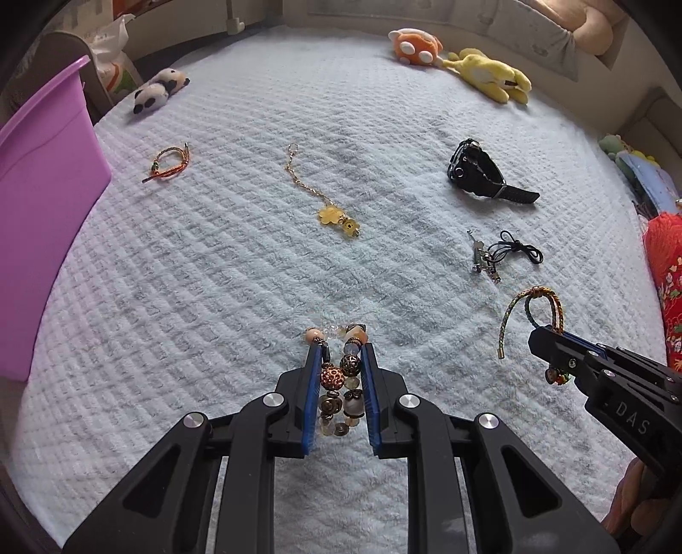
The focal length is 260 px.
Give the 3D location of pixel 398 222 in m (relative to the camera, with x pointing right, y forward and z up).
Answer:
(0.049, 0.218, 0.054)

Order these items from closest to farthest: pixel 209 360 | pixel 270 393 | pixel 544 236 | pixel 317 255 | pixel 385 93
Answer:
1. pixel 270 393
2. pixel 209 360
3. pixel 317 255
4. pixel 544 236
5. pixel 385 93

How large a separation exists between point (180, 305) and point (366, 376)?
0.152 meters

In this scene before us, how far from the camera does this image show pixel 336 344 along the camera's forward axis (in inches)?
6.55

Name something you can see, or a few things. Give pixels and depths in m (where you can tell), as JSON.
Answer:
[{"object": "purple bin", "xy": [39, 222]}, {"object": "orange cord bracelet", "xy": [171, 164]}, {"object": "panda", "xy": [160, 90]}, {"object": "white blanket", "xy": [256, 298], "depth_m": 0.178}]

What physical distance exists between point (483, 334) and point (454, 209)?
12.4 cm

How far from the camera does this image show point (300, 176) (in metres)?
0.237

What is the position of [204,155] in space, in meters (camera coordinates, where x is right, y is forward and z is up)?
(-0.156, 0.242, 0.148)

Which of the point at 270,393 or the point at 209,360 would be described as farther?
the point at 209,360

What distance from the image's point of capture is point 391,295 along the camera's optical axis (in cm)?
18.6

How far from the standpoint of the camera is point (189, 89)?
33.5 cm

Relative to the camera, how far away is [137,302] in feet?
0.541

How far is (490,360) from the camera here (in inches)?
6.65

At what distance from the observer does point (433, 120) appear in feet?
1.022

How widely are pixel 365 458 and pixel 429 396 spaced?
5.8 cm

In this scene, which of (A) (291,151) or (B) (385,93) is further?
(B) (385,93)

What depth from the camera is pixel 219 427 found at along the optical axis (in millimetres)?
70

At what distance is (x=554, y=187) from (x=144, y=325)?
0.541 m
